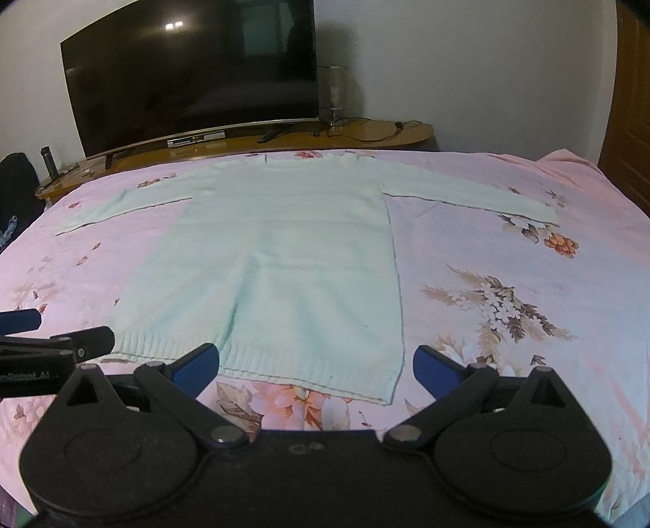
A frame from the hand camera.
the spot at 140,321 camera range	12.4 in
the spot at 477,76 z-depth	41.9 in
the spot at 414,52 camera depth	40.8 in
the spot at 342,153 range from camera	27.7 in
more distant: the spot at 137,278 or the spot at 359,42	the spot at 359,42
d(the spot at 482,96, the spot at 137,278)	61.6 in
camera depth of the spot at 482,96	44.4 in
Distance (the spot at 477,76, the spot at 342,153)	39.9 in
